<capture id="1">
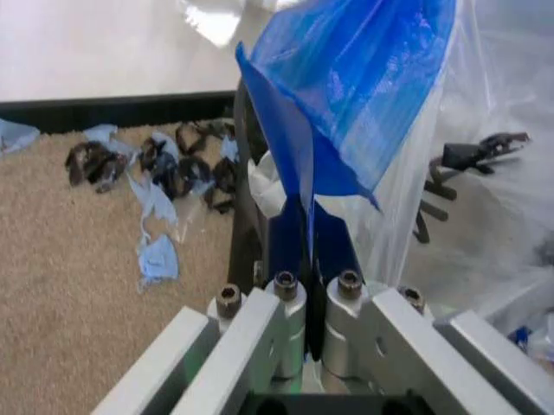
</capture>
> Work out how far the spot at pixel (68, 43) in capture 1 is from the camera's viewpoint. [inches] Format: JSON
{"result_in": 15.6}
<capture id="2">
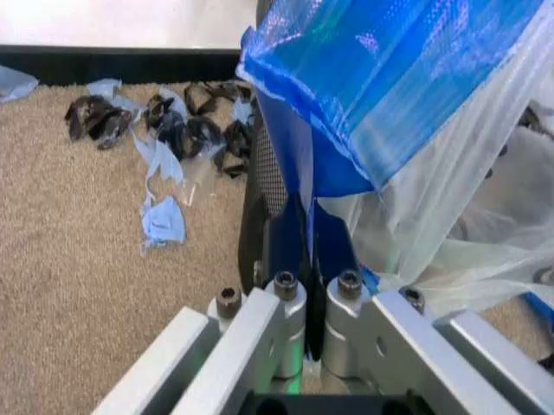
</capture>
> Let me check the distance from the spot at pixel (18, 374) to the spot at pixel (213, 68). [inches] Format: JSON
{"result_in": 16.6}
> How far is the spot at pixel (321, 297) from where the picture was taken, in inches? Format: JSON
{"result_in": 3.7}
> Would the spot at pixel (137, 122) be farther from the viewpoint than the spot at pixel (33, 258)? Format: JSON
{"result": true}
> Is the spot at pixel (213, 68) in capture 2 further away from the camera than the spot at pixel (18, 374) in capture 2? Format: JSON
{"result": true}
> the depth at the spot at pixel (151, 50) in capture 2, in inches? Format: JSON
{"result_in": 18.1}
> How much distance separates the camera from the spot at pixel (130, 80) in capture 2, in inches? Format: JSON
{"result_in": 18.7}
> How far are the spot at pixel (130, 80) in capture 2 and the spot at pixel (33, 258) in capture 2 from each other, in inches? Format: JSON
{"result_in": 10.0}
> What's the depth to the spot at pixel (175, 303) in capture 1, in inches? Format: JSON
{"result_in": 16.5}
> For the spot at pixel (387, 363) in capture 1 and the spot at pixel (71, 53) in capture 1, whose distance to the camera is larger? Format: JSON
{"result": "spot at pixel (71, 53) in capture 1"}
